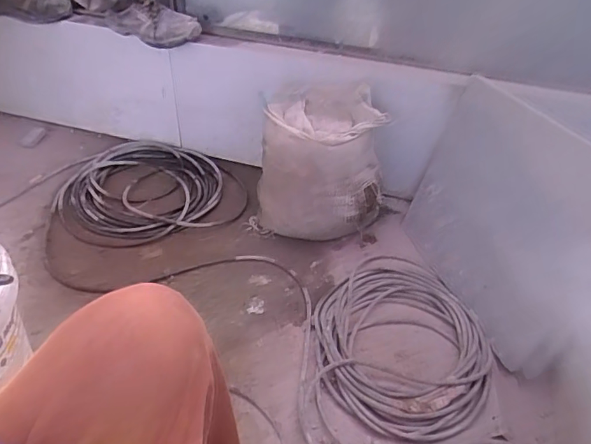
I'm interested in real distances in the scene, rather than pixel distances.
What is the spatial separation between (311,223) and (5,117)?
46.66 inches

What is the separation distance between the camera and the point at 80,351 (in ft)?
1.00

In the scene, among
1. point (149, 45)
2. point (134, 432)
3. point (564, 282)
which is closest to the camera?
point (134, 432)

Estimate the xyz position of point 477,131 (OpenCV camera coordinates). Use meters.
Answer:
(0.391, -0.195, 1.023)

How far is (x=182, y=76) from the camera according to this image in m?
1.34

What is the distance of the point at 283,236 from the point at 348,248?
0.532 ft

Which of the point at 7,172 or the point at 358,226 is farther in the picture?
the point at 7,172

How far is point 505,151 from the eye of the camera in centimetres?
92.8

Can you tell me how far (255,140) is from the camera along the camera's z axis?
139.1cm

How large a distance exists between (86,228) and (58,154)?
1.256ft

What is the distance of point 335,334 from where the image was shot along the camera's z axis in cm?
94.8

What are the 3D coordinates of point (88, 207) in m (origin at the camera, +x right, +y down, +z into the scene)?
(-0.542, -0.039, 1.248)

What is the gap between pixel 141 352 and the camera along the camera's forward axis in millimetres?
310

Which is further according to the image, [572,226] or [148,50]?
[148,50]

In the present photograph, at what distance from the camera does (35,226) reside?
46.74 inches

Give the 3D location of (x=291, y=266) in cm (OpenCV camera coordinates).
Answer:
(-1.0, 10.5, 113.0)

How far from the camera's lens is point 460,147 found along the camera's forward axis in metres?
1.08

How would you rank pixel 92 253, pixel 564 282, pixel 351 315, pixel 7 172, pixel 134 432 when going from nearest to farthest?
pixel 134 432 < pixel 564 282 < pixel 351 315 < pixel 92 253 < pixel 7 172

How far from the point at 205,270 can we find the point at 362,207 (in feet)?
1.30

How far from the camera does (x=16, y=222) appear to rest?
121.7 centimetres

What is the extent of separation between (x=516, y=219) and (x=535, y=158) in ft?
0.38

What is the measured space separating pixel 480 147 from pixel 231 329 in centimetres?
64.1
